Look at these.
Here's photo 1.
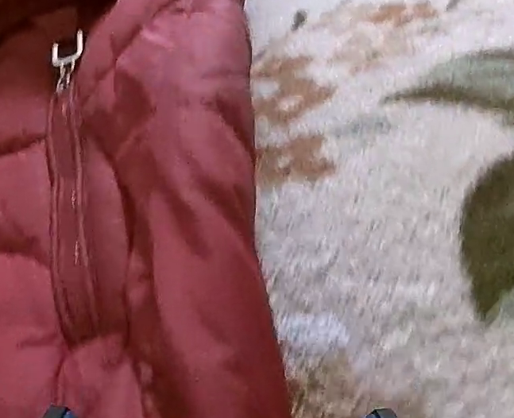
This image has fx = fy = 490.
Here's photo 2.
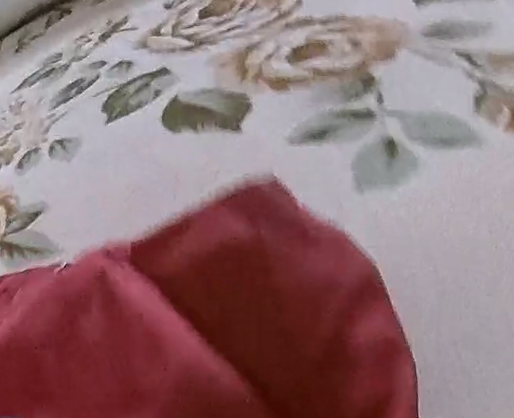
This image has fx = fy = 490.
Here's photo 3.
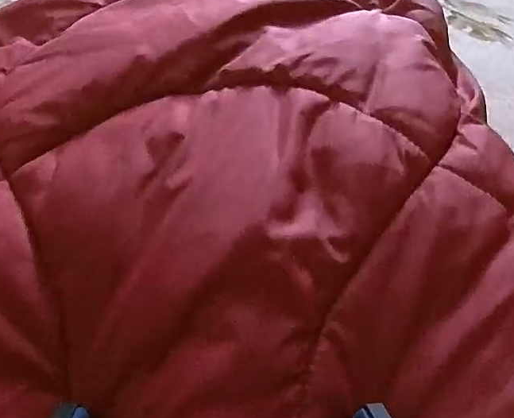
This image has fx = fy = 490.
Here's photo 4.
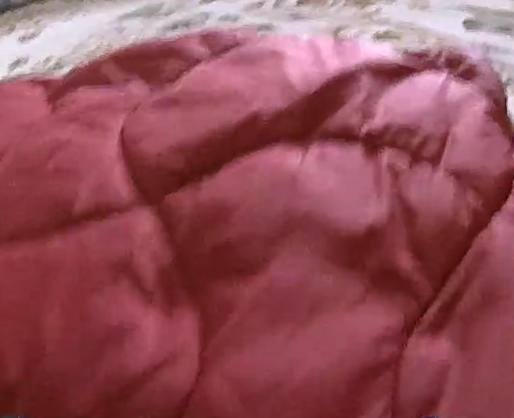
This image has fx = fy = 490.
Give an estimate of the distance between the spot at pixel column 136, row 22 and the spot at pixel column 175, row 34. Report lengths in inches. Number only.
4.3
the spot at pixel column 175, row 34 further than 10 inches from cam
Yes
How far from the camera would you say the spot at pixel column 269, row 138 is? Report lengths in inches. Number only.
8.0
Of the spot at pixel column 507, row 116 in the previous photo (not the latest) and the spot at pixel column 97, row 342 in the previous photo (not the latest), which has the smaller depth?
spot at pixel column 97, row 342 in the previous photo (not the latest)
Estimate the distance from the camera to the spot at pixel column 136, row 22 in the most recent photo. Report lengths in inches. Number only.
26.7
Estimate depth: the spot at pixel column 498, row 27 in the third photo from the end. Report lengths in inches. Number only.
13.2
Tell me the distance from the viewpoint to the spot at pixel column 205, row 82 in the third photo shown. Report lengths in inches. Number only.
6.8
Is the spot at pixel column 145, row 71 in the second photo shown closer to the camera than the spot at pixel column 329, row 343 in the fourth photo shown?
No
